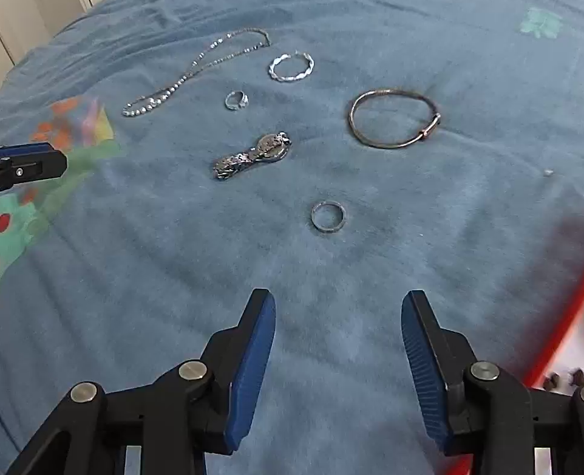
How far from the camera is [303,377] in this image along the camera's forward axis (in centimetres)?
18.4

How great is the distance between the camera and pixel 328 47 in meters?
0.315

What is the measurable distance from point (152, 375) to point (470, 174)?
23.3 centimetres

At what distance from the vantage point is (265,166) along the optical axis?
0.261 meters

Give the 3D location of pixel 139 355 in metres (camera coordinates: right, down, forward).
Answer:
(-0.095, 0.073, 0.209)

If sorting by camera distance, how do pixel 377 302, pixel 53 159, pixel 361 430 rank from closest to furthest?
pixel 361 430
pixel 377 302
pixel 53 159

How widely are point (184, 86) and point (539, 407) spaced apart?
35.7 centimetres

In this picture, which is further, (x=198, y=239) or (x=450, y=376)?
(x=198, y=239)

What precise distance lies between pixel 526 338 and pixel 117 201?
29.3 cm

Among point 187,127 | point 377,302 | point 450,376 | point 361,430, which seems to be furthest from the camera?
point 187,127

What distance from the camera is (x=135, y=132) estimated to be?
1.019ft

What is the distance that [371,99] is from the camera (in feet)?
0.895

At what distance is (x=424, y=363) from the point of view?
8.8cm

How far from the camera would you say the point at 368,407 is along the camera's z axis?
0.553 ft

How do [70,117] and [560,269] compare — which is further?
[70,117]

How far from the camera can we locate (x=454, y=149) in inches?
9.16

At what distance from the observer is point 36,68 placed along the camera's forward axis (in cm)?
50.4

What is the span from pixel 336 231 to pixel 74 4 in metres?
1.242

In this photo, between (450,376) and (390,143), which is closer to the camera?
(450,376)

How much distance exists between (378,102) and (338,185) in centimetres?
8.6

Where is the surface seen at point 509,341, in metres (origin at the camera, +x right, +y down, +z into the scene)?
(0.109, 0.056, 0.164)

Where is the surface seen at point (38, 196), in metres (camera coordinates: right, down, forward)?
(-0.252, -0.033, 0.307)

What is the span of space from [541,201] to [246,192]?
196 millimetres
